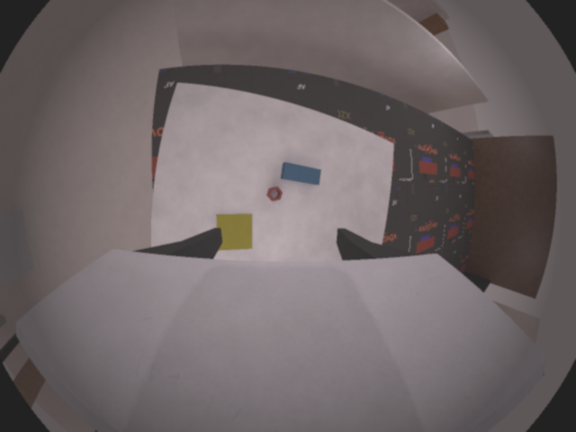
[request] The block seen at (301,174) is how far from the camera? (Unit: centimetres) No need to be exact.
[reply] About 39 cm.
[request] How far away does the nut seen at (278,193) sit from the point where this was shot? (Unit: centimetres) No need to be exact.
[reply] About 39 cm.
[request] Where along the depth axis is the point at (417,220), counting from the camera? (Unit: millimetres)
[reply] About 571 mm.
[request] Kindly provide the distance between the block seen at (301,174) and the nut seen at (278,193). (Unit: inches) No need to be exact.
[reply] About 2 in.
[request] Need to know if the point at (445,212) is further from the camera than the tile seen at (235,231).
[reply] Yes.
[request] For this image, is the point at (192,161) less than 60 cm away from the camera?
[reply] Yes.
